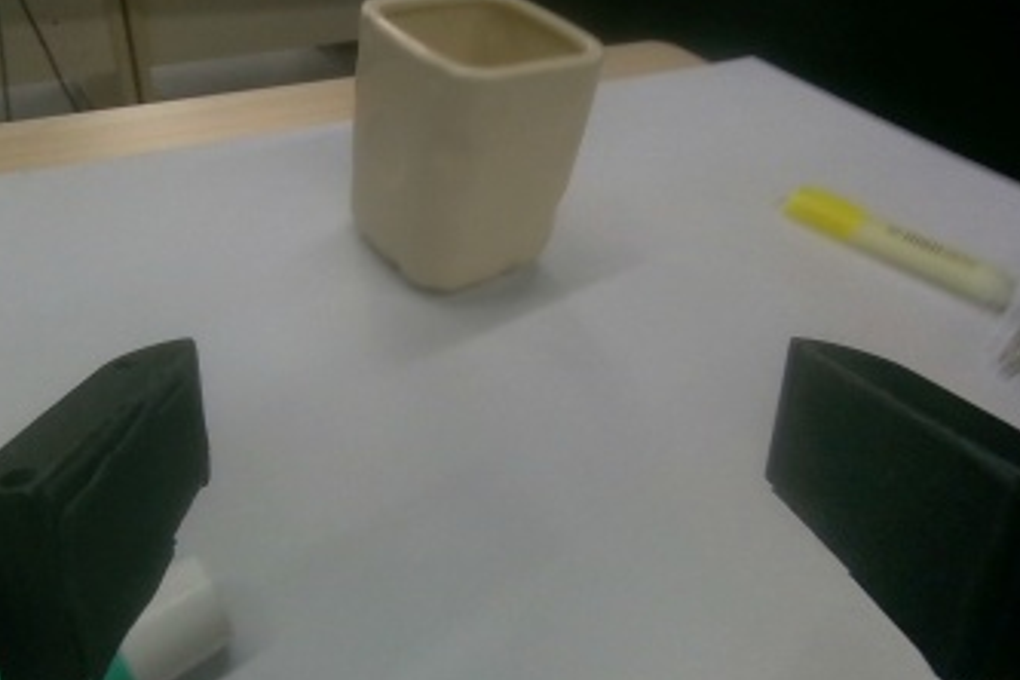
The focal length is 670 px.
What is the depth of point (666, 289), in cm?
33.5
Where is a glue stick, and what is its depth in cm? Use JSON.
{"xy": [173, 638], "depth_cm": 17.4}
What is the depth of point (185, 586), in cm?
17.8
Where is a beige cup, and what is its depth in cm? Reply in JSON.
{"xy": [476, 130], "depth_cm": 24.6}
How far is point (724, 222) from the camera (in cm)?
39.0
